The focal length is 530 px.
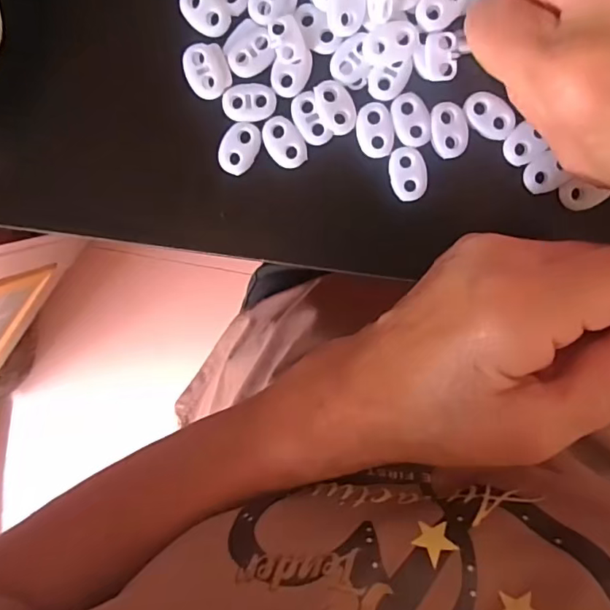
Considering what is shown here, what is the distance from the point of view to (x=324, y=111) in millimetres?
214

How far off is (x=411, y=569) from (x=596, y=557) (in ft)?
0.212

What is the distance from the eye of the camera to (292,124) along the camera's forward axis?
21.6cm

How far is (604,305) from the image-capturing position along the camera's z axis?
0.495 feet

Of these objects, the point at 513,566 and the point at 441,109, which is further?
the point at 441,109

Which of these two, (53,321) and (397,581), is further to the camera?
(53,321)

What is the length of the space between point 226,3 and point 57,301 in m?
0.949

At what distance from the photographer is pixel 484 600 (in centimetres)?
18.0

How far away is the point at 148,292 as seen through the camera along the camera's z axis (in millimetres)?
1121

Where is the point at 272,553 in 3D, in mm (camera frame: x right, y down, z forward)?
(-11, 84, 189)

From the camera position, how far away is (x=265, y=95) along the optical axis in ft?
0.705

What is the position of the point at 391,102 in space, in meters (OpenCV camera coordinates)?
(0.036, -0.084, 0.211)

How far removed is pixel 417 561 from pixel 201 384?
0.290m

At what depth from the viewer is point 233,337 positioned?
43.1 cm

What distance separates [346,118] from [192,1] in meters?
0.079

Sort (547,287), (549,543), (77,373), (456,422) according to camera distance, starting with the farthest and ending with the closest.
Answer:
1. (77,373)
2. (549,543)
3. (456,422)
4. (547,287)

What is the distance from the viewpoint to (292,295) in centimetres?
41.1

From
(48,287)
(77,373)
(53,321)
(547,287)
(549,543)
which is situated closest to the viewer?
(547,287)

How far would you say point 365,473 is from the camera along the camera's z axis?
0.229 metres

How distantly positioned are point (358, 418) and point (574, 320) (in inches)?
3.18

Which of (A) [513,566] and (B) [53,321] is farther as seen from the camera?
(B) [53,321]

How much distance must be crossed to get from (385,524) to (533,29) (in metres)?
0.172

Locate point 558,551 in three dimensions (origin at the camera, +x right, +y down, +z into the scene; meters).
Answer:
(0.089, 0.085, 0.188)
